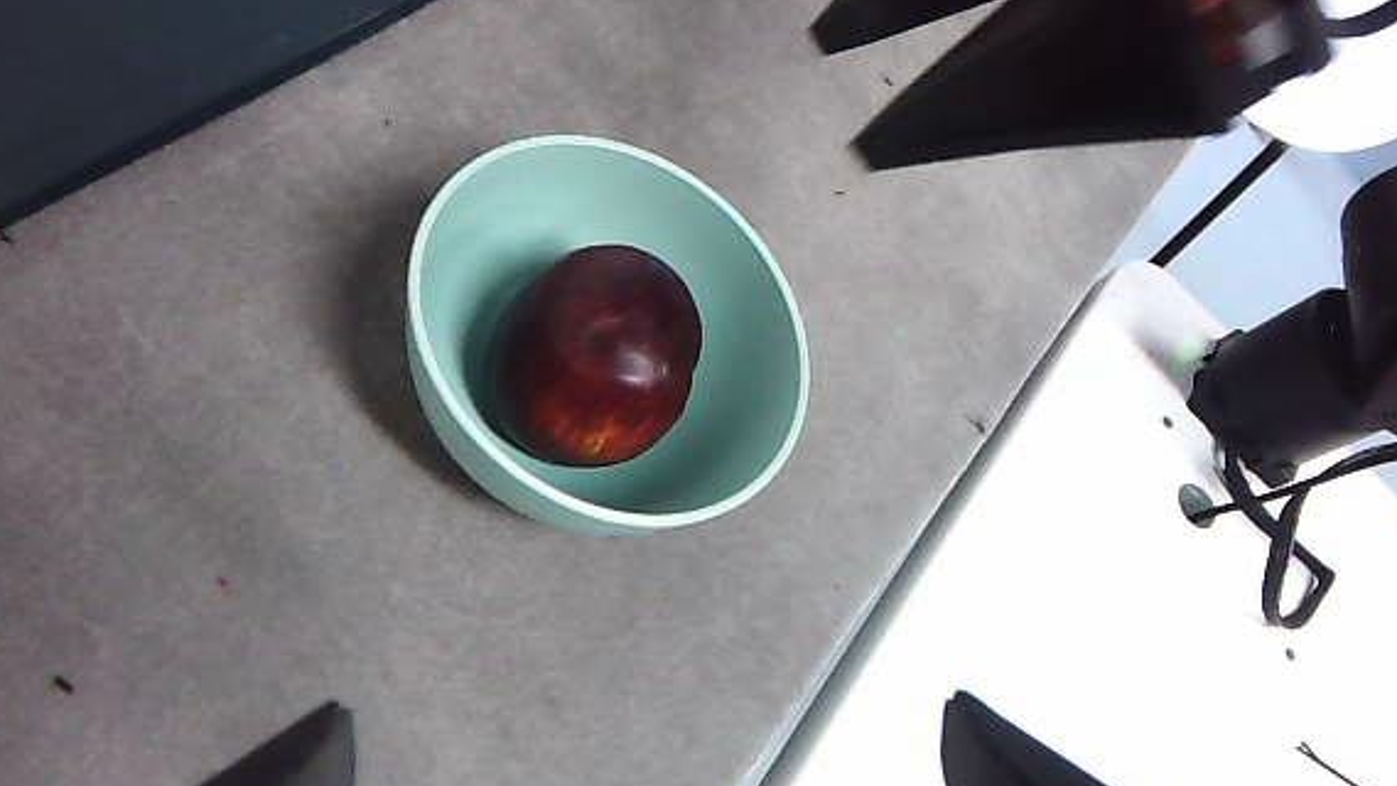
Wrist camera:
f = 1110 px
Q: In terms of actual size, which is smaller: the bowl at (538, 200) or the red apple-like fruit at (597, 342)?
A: The red apple-like fruit
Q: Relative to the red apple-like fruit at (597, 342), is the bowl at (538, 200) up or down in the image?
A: Up
